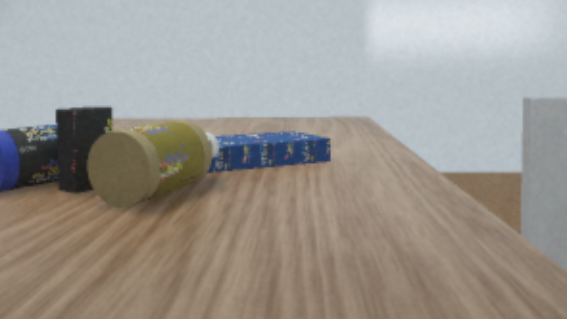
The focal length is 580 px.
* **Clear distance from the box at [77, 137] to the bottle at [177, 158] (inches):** 1.2 inches
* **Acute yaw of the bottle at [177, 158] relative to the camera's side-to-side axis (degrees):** 69 degrees
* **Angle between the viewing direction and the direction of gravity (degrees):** 81 degrees
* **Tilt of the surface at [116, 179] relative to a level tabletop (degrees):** 90 degrees
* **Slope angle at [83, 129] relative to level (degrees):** 90 degrees
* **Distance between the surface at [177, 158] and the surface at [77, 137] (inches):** 4.1 inches
